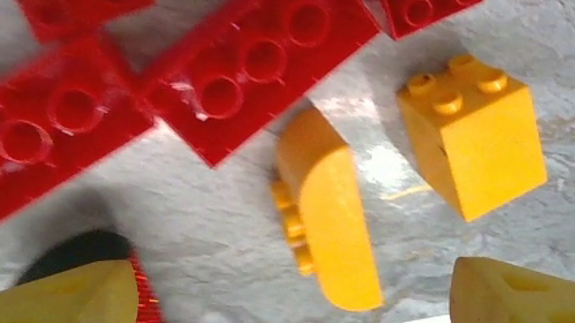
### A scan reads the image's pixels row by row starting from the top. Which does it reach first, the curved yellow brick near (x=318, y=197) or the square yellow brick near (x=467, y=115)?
the square yellow brick

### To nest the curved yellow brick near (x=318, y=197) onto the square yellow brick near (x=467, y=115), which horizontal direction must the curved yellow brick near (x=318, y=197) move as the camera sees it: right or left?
right

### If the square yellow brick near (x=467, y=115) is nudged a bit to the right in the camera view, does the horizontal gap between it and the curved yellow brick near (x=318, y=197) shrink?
no

